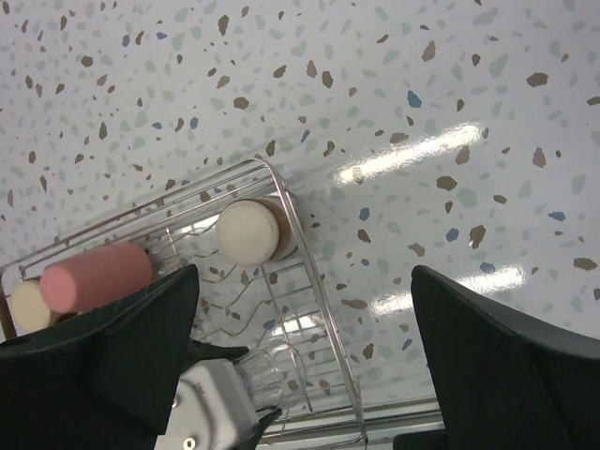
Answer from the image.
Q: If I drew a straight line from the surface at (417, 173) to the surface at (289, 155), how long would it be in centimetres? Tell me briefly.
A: Estimated: 15.4 cm.
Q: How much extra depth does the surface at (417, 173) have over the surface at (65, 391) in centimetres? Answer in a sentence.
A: The gap is 34.6 cm.
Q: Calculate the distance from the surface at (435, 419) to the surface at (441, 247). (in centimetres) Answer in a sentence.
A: It comes to 20.1 cm.
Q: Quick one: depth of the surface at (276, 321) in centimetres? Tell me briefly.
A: Around 47.4 cm.
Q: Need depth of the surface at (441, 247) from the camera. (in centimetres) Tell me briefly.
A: Somewhere near 41.3 cm.
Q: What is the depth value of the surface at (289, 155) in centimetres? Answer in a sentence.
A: The depth is 45.3 cm.
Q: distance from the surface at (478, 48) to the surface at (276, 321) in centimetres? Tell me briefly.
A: About 39.1 cm.
